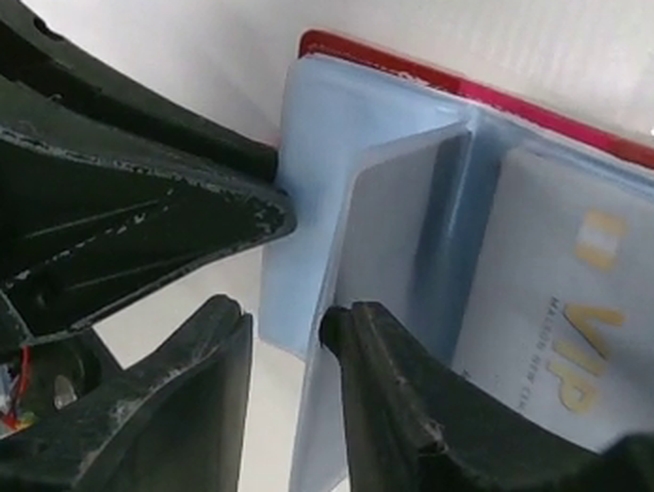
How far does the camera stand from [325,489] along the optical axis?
0.181 meters

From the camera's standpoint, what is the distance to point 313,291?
0.740ft

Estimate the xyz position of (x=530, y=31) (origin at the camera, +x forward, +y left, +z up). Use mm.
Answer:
(163, -45, 48)

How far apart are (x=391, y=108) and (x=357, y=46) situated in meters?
0.025

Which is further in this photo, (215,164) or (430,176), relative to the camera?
(215,164)

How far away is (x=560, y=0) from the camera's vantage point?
157 millimetres

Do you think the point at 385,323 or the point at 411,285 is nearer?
the point at 385,323

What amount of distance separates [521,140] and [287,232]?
0.077m

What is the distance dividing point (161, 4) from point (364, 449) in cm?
21.8

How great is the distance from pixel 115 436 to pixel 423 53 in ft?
0.454

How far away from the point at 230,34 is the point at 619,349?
6.32 inches

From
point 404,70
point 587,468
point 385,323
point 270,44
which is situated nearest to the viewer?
point 587,468

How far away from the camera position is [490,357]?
0.592ft

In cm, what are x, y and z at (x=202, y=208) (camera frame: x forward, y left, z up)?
(19.8, 3.4, 1.0)

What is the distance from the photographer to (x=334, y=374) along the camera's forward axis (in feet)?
0.536

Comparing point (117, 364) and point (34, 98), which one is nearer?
point (34, 98)

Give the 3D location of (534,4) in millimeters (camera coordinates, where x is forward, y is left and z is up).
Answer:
(161, -45, 53)

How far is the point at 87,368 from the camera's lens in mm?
386

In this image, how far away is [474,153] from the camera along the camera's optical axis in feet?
0.572

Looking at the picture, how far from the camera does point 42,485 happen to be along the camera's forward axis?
0.043 meters

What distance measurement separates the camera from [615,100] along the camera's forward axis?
0.152 m

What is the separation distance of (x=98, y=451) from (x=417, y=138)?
111mm

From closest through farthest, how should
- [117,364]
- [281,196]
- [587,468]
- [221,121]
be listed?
[587,468]
[281,196]
[221,121]
[117,364]
